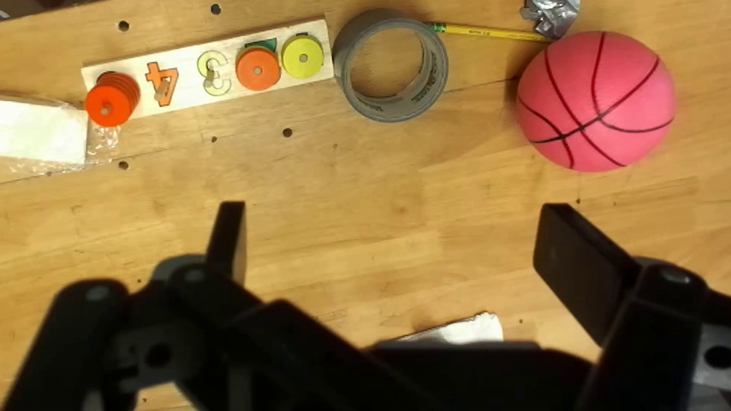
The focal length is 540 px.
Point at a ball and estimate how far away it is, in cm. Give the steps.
Location: (596, 86)
Opposite edges: (595, 32), (595, 171)
Span in the image = 171 - 32 = 139 px
Actual span ≈ 11.5 cm
Depth = focal length · actual span / span in the image = 540 · 11.5 / 139 = 44.7 cm
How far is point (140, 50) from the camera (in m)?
0.470
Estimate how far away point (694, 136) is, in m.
0.554
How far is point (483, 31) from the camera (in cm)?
48.5
